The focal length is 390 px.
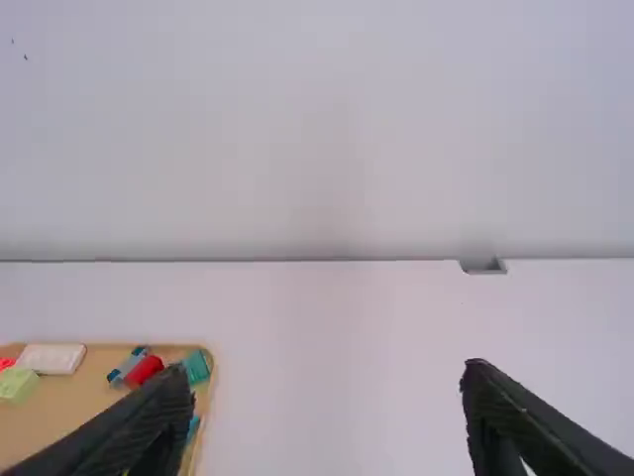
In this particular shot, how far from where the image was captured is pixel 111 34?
0.404 metres

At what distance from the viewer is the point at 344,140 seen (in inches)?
19.12

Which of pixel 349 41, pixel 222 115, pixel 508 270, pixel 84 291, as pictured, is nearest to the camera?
pixel 349 41

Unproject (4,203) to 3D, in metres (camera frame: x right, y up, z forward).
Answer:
(-0.444, 0.053, 0.530)

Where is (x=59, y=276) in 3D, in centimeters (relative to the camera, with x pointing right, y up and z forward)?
(-37.7, -4.9, 54.4)

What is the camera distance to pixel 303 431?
1.250ft

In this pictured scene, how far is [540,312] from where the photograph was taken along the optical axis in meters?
0.505

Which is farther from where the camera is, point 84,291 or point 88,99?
point 84,291

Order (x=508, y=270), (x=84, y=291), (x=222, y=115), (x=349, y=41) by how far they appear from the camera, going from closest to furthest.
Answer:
(x=349, y=41), (x=222, y=115), (x=84, y=291), (x=508, y=270)

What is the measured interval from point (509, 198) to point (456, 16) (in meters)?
0.260

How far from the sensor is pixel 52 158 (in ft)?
1.608

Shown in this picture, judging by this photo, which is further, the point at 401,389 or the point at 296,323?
the point at 296,323

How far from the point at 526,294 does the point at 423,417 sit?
249mm

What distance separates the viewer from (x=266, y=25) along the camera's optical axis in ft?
1.320

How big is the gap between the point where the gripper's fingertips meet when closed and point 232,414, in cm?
34.4

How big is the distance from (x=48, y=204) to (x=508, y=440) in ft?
2.075

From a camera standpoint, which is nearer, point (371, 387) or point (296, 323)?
point (371, 387)

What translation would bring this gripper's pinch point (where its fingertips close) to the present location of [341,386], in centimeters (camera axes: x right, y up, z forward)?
(1.7, -12.2, 32.5)

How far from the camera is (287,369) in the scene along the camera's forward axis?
435mm

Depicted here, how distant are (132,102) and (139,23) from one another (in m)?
0.088

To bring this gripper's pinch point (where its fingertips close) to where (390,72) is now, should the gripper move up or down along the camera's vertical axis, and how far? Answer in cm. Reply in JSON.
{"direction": "up", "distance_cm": 22.5}

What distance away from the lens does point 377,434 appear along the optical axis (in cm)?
37.9

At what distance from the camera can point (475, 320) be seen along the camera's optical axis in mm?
493

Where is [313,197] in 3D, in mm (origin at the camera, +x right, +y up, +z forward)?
(-17, 61, 537)

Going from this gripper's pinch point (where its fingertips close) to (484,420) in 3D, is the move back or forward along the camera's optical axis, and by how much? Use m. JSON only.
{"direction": "back", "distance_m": 0.018}

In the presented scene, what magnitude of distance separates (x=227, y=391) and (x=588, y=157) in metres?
0.539

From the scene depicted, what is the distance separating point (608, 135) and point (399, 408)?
43.0cm
